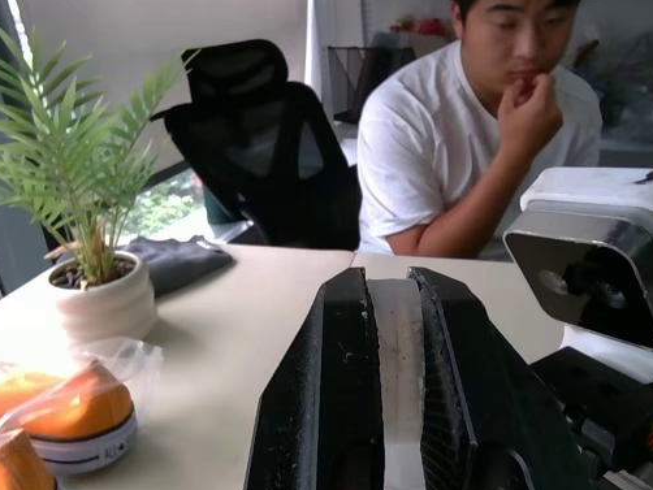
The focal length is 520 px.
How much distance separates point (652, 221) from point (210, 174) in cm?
118.5

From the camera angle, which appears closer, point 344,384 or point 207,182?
point 344,384

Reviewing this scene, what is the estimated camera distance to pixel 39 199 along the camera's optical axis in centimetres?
41.9

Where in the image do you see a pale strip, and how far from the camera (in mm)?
(397,364), 83 mm

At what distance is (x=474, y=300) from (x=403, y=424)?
0.077 feet

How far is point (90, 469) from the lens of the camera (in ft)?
1.137

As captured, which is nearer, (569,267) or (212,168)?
(569,267)

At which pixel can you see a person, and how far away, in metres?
[492,105], 0.830 metres

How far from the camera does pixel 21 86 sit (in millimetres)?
437

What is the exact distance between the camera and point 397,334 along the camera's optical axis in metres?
0.084

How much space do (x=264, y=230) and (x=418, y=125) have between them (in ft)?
1.573

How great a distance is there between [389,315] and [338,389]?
0.025 m

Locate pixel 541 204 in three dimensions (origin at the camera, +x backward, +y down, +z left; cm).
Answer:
(-14.6, -1.2, -6.2)

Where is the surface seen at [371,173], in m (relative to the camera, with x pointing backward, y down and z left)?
(-0.863, -0.120, -0.076)

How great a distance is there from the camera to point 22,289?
0.605m

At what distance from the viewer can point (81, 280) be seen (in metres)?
0.474

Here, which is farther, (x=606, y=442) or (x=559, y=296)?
(x=559, y=296)

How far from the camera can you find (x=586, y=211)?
0.133m

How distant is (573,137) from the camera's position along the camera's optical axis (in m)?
0.894
